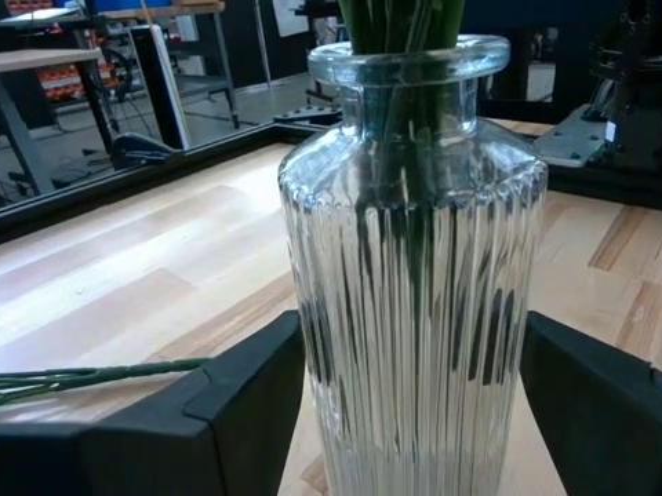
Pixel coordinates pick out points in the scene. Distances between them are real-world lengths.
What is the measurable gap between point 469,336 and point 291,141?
44.6cm

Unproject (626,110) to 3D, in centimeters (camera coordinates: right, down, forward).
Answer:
(19.4, -9.0, 27.6)

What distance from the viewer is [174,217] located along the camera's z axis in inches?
14.18

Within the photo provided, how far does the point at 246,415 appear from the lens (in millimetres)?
71

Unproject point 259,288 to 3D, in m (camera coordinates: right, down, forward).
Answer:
(-0.039, 0.023, 0.256)

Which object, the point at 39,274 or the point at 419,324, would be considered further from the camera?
the point at 39,274

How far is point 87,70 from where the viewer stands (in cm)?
278.7

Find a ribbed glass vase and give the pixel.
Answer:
[408,207]

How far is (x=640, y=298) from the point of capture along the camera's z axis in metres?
0.21

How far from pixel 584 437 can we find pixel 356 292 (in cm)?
4.8

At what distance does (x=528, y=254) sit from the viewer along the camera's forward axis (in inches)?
3.20

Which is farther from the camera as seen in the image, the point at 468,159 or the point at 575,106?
the point at 575,106

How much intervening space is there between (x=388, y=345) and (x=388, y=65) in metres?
0.05

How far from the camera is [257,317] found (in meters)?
0.23

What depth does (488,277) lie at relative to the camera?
77mm

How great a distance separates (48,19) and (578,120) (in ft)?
9.63

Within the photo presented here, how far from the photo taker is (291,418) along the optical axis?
3.72 inches
